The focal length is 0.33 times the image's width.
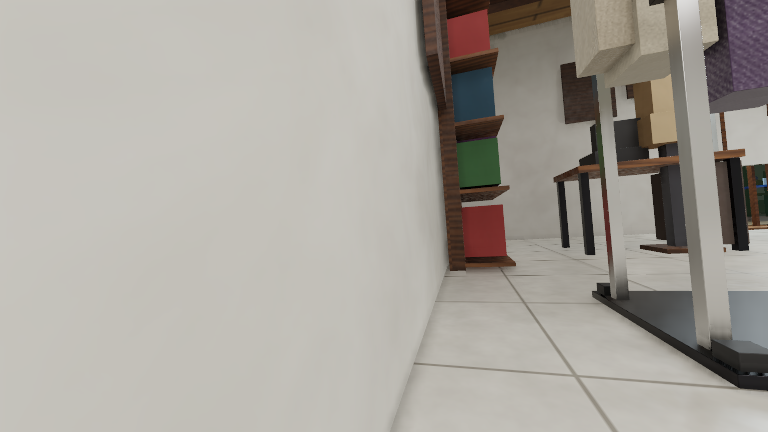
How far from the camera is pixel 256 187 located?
235 millimetres

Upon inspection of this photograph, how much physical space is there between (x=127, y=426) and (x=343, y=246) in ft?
0.891

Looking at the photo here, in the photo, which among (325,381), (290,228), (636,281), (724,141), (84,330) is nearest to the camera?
(84,330)

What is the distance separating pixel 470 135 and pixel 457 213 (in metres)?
0.752

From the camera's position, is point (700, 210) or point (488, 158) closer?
point (700, 210)

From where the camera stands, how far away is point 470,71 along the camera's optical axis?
86.38 inches

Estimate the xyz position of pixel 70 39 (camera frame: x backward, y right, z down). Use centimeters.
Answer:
(-12.7, -14.5, -8.1)

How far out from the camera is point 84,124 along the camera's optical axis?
0.129 m

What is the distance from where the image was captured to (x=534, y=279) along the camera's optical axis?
5.455 ft

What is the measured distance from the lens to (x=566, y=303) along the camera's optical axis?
1.195 m

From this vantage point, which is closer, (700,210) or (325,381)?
(325,381)

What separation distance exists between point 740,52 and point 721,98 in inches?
4.61

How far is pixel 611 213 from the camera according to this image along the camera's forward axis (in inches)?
43.67

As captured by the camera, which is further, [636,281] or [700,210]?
[636,281]

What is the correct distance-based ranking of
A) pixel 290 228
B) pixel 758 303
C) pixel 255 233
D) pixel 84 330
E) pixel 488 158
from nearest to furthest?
pixel 84 330, pixel 255 233, pixel 290 228, pixel 758 303, pixel 488 158

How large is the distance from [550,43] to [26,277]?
5501 mm

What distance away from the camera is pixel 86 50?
0.433ft

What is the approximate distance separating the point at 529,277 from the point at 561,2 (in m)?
4.217

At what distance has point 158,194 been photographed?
15.9 cm

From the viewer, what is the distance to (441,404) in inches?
23.63

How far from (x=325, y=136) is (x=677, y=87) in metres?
0.948

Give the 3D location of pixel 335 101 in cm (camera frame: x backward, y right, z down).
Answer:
(-40.2, -7.1, -16.7)

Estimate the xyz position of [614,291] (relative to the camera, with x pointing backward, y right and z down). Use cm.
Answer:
(-111.4, 93.3, 30.6)
